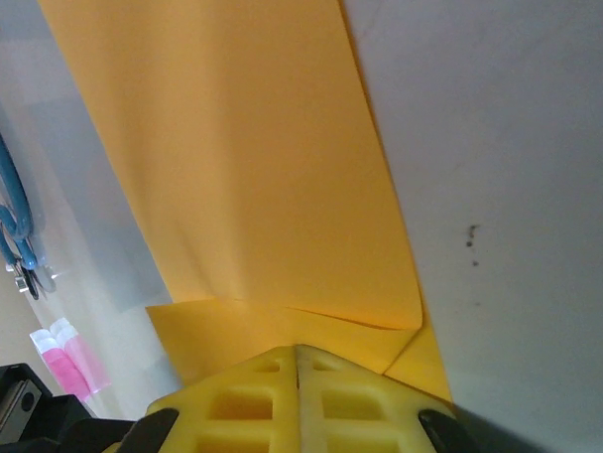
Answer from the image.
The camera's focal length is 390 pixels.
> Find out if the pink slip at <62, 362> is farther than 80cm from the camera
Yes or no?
no
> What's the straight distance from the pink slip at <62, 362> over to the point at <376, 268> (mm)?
Straight line: 550mm.
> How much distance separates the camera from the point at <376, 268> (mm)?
The depth is 66mm.
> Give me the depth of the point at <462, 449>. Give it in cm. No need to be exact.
Maybe 5cm.
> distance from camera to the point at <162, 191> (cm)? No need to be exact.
Somewhere near 11cm.
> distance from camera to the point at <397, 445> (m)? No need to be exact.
I'd estimate 0.06m.
